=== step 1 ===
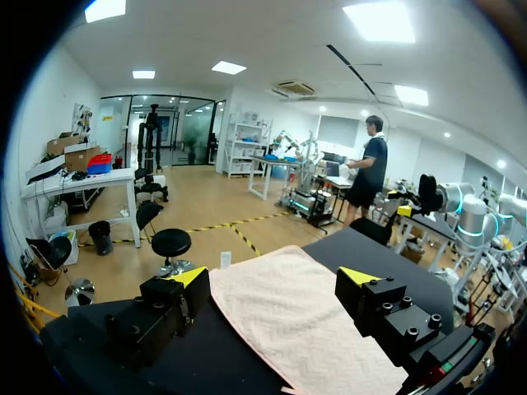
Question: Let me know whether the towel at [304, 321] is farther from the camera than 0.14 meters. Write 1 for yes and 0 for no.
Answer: 1

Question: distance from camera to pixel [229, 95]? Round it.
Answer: 3.2 meters.

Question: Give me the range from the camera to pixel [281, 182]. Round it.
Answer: 4.1 meters.

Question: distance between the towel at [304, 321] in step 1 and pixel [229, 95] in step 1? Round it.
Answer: 4.0 meters.

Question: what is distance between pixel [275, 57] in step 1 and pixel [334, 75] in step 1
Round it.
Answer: 1.0 meters.

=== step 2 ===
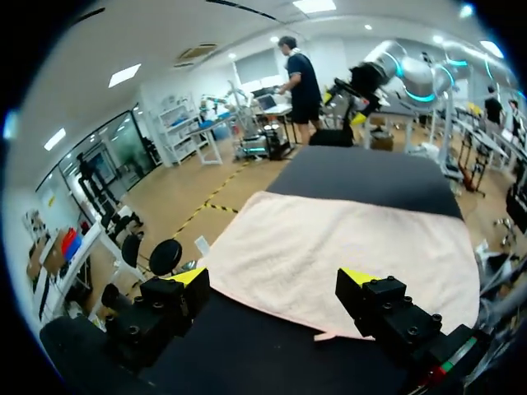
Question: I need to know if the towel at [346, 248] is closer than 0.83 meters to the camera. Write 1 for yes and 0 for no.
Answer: 1

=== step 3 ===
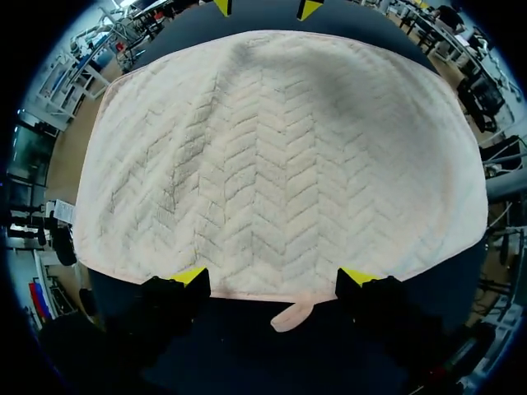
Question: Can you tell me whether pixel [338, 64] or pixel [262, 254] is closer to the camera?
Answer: Pixel [262, 254].

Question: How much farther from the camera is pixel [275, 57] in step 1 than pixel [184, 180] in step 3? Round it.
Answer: 1.7 meters.

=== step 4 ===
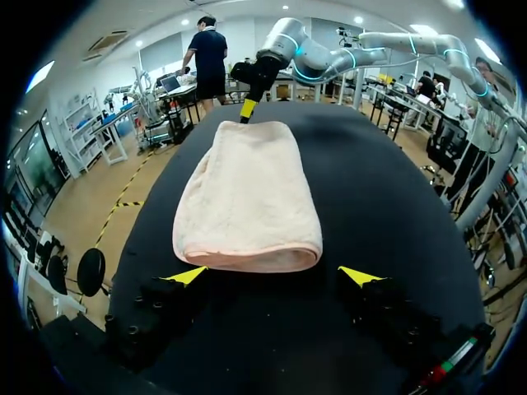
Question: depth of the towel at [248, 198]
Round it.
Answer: 0.2 meters.

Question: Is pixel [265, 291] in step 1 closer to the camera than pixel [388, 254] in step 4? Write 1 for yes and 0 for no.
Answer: 0

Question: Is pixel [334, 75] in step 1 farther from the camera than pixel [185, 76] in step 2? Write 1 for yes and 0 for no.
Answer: 0

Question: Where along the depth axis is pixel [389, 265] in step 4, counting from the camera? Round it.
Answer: 0.2 meters.

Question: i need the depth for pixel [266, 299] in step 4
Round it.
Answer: 0.2 meters.

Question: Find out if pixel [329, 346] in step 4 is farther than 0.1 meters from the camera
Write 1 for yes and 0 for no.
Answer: 1

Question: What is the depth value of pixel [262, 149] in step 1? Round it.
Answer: 3.8 meters.

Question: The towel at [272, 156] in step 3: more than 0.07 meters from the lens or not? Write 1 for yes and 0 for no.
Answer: 1

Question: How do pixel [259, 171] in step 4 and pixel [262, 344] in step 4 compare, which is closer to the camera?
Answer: Pixel [262, 344] in step 4.

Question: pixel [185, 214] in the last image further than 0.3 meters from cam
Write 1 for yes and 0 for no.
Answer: 0

